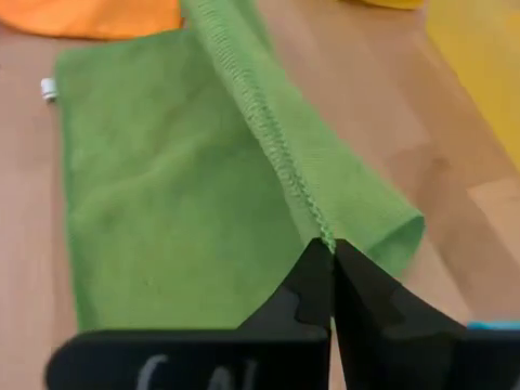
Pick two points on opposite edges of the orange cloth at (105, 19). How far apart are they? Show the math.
Actual size ~ 16.4 cm
Opposite edges: (0, 19), (180, 19)
Size in pixels = 180 - 0 = 180 px
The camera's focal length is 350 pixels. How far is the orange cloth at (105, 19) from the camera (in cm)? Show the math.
Depth = focal length * actual size / size in pixels = 350 * 16.4 / 180 = 31.9 cm
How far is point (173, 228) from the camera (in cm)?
23.3
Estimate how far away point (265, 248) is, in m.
0.23
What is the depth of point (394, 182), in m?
0.26
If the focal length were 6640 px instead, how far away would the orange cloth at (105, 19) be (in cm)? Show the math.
Depth = focal length * actual size / size in pixels = 6640 * 16.4 / 180 = 605.0 cm
